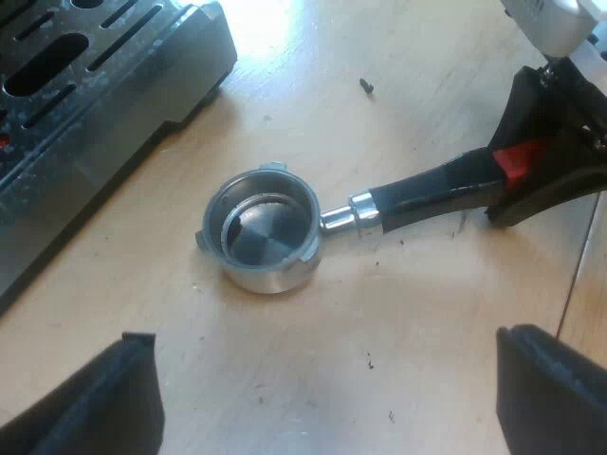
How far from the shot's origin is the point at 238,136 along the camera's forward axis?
0.369 meters

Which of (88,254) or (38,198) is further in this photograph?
(88,254)

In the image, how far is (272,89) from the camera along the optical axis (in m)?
0.398

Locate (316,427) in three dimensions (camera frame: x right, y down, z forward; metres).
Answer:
(0.002, 0.087, 0.272)

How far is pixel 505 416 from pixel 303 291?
199 mm

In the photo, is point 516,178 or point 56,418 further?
point 516,178

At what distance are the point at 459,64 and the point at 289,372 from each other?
0.276m

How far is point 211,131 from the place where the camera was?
0.369 metres

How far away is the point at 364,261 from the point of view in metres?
0.327

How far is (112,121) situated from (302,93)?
14.5cm

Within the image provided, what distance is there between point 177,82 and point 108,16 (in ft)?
0.177

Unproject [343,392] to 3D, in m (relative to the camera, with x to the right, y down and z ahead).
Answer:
(0.016, 0.074, 0.282)

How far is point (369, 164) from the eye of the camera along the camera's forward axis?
14.51 inches

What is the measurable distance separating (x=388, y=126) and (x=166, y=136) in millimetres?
146

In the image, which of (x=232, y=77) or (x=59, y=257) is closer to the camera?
(x=59, y=257)

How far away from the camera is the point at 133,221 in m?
0.324

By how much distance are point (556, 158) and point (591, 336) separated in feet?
0.339

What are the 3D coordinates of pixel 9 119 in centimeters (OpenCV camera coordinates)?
(-14.8, -6.0, 28.4)

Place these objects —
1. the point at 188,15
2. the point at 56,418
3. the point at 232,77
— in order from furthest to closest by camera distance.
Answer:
the point at 232,77, the point at 188,15, the point at 56,418

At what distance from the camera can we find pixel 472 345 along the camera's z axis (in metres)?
0.305

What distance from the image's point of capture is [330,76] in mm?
412

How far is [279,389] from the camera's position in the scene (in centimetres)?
28.0

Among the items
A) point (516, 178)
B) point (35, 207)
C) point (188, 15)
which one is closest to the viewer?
point (35, 207)
